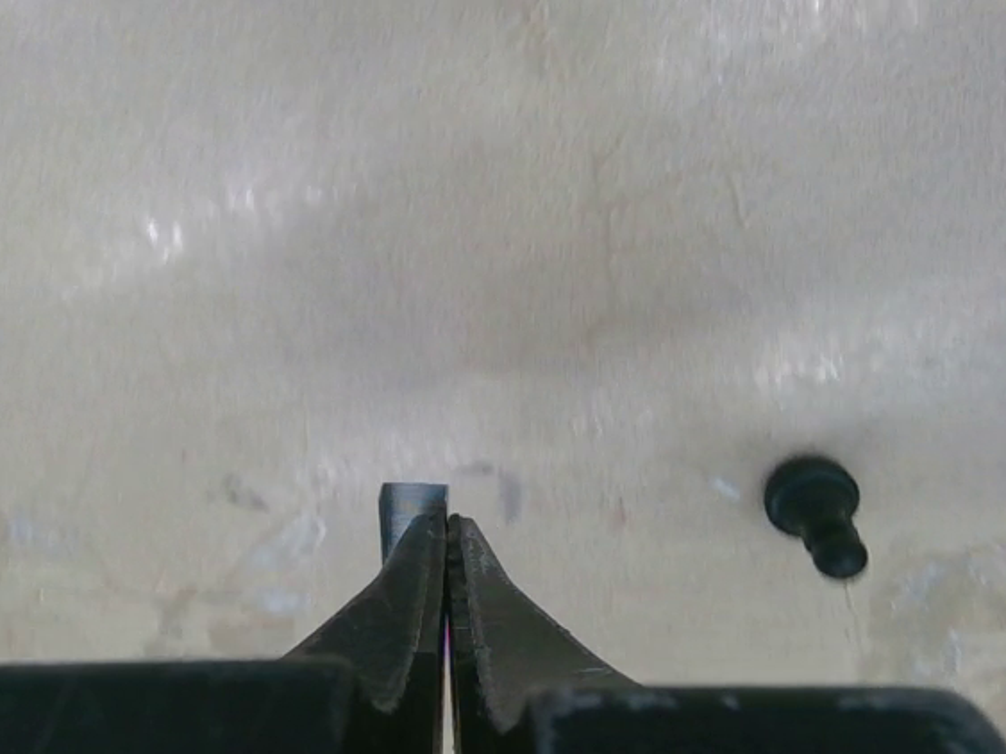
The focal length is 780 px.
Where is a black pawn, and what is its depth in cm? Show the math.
Position in the image: (810, 486)
Edges: (801, 537), (855, 484)
Size in pixels = sqrt((855 - 801)^2 + (537 - 484)^2) = 76 px
True size: about 1.8 cm
Distance from the camera = focal length * true size / size in pixels = 780 * 1.8 / 76 = 18.5 cm
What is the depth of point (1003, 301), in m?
0.163
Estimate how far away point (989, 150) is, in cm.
15.2
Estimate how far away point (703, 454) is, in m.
0.188
